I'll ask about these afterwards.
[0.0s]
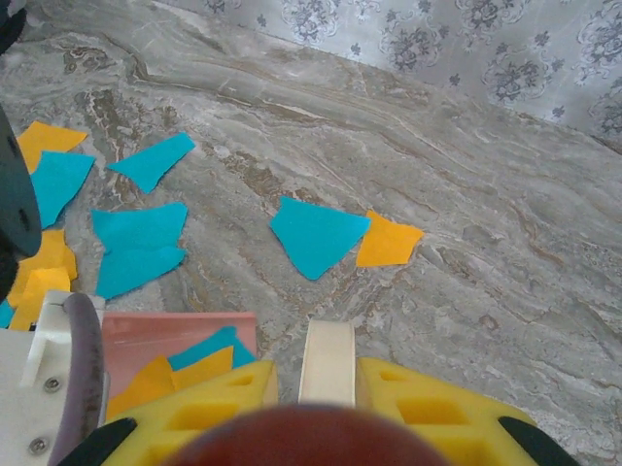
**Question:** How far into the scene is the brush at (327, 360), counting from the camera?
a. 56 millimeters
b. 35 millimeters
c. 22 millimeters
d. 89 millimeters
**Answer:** d

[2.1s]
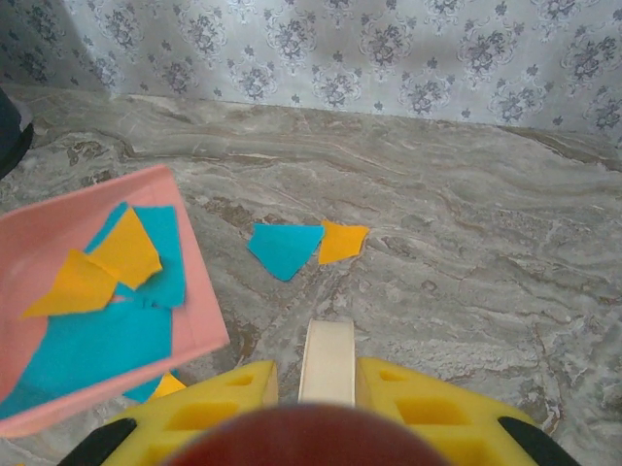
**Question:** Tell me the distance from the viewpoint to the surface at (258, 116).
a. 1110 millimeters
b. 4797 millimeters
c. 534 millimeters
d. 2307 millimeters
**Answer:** c

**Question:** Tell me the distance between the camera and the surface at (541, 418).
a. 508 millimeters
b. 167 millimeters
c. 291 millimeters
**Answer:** c

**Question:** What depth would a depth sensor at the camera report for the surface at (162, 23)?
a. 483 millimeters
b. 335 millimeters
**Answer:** a

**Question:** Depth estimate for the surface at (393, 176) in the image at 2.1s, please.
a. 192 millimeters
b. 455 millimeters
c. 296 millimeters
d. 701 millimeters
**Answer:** b

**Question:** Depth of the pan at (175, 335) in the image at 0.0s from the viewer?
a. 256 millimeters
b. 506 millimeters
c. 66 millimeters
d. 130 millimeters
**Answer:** a

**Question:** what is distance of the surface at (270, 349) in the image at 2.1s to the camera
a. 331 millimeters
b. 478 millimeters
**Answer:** a

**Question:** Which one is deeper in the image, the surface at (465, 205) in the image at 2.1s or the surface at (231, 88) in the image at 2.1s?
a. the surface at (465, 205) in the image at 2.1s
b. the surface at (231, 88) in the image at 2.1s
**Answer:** b

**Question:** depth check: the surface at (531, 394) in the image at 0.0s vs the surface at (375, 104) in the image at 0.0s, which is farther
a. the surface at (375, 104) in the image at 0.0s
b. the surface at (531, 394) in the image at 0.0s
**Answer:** a

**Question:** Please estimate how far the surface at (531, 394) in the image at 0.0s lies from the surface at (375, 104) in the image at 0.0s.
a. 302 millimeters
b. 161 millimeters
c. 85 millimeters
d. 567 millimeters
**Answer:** a

